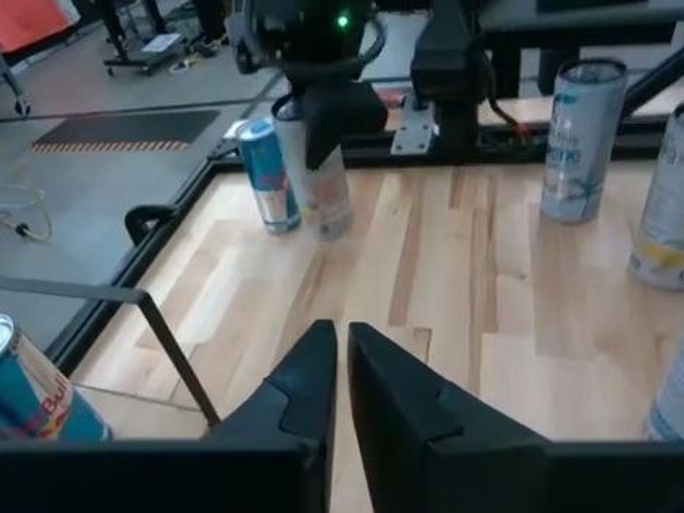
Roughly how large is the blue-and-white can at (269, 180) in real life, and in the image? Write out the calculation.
Physical size ≈ 13.8 cm
Opposite edges: (252, 121), (284, 232)
Size in the image = √((284 − 252)² + (232 − 121)²) = 116 px
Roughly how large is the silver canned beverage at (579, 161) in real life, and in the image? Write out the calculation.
Physical size ≈ 15.7 cm
Opposite edges: (571, 221), (594, 59)
Size in the image = √((594 − 571)² + (221 − 59)²) = 164 px
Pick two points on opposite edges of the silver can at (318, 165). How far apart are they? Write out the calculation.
Physical size ≈ 6.3 cm
Opposite edges: (287, 175), (341, 159)
Size in the image = √((341 − 287)² + (175 − 159)²) = 56 px
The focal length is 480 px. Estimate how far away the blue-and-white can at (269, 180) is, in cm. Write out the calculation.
Depth = focal length × physical size ÷ size in the image = 480 × 13.8 ÷ 116 = 57.1 cm
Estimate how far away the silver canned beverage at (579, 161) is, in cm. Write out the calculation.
Depth = focal length × physical size ÷ size in the image = 480 × 15.7 ÷ 164 = 46.0 cm
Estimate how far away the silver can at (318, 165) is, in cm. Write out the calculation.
Depth = focal length × physical size ÷ size in the image = 480 × 6.3 ÷ 56 = 54.0 cm
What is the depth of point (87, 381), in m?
0.489
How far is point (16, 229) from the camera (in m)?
2.522
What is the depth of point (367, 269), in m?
0.523
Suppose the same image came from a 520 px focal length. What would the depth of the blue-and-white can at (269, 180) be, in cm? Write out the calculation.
Depth = focal length × physical size ÷ size in the image = 520 × 13.8 ÷ 116 = 61.9 cm
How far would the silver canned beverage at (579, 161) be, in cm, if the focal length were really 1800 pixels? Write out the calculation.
Depth = focal length × physical size ÷ size in the image = 1800 × 15.7 ÷ 164 = 172.3 cm
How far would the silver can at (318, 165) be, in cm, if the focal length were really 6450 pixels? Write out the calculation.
Depth = focal length × physical size ÷ size in the image = 6450 × 6.3 ÷ 56 = 725.6 cm
